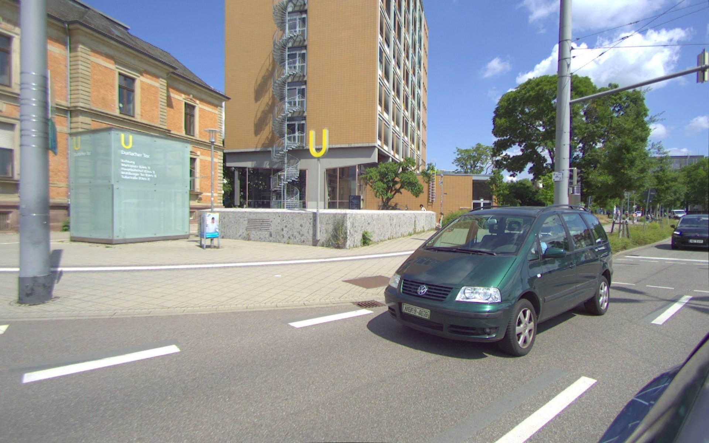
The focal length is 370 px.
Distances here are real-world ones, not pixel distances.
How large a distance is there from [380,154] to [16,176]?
1232 inches

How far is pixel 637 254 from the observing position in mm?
14923

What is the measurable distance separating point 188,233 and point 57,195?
760 cm

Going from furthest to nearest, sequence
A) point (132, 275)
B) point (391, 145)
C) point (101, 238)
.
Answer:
1. point (391, 145)
2. point (101, 238)
3. point (132, 275)

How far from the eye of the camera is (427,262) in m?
4.86

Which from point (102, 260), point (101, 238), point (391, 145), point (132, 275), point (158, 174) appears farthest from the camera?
point (391, 145)

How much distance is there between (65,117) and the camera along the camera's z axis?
66.0ft

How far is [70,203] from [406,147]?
4578cm

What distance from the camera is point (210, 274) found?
863 centimetres

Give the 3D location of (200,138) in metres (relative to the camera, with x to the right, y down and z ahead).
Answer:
(-12.24, -6.25, 30.06)

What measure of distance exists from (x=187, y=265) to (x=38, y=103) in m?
4.65

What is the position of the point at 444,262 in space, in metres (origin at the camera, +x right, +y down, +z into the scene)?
(1.19, 0.55, 4.63)

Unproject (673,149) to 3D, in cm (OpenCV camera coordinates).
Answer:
(2277, -458, 2576)

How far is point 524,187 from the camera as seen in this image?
2329 inches

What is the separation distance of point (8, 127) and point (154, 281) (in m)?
17.0

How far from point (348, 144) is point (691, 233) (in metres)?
27.0

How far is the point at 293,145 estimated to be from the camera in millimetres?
36662

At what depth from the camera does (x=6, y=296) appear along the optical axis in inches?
249

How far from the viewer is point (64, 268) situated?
879 centimetres

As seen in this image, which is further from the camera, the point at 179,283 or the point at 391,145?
the point at 391,145

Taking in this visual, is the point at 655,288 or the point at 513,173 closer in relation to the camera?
the point at 655,288

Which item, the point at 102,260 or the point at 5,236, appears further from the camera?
the point at 5,236

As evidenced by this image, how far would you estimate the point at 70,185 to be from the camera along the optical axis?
14659 millimetres
